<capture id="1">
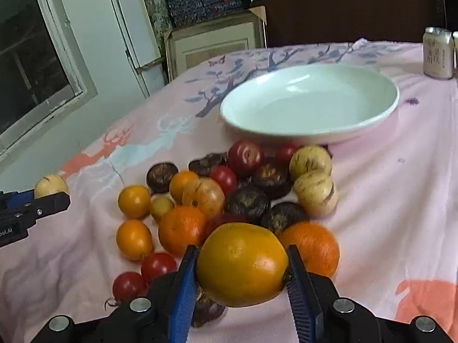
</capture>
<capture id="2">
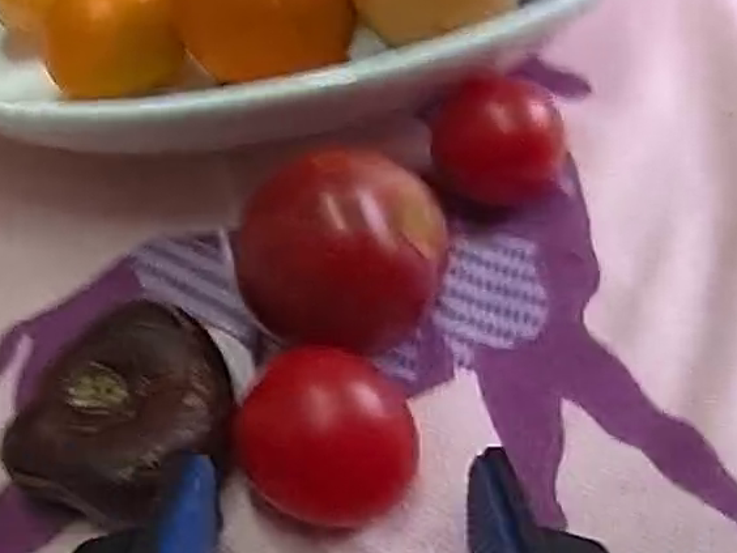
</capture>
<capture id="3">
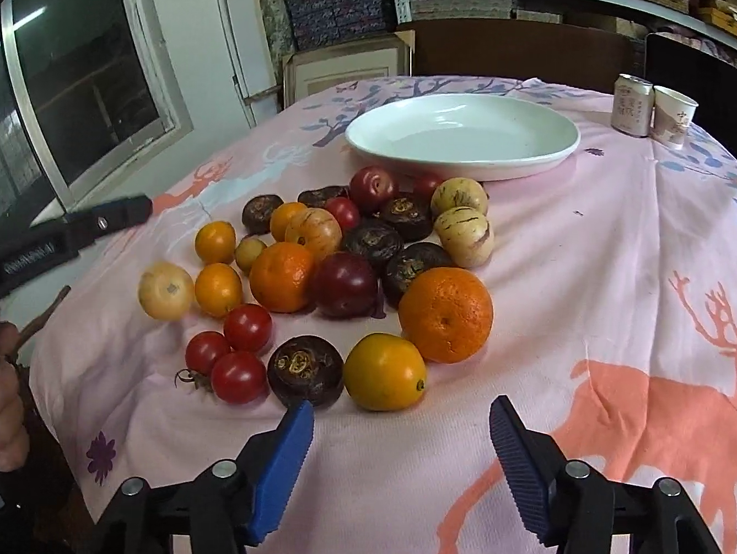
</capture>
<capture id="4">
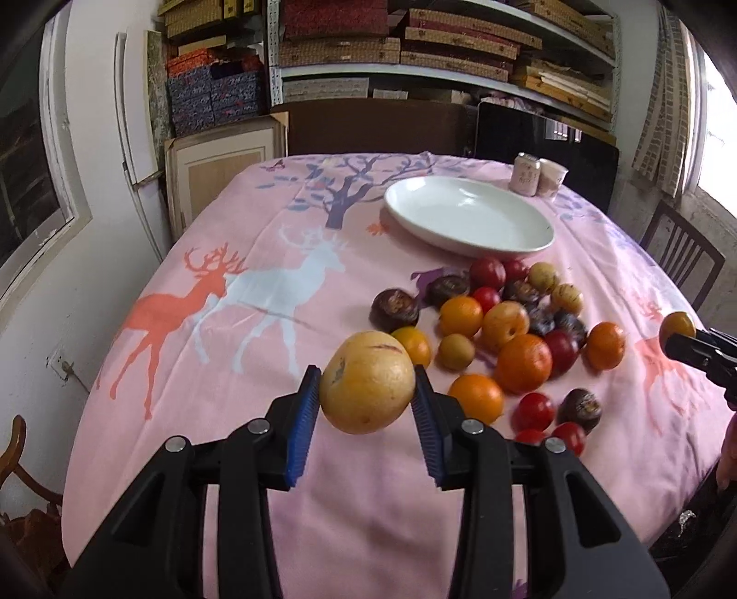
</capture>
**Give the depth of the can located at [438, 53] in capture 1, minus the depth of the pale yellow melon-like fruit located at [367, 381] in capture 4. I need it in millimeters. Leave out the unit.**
273

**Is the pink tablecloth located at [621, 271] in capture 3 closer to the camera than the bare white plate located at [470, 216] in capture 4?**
yes

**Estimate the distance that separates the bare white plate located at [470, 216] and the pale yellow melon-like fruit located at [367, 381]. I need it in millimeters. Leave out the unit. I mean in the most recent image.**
386

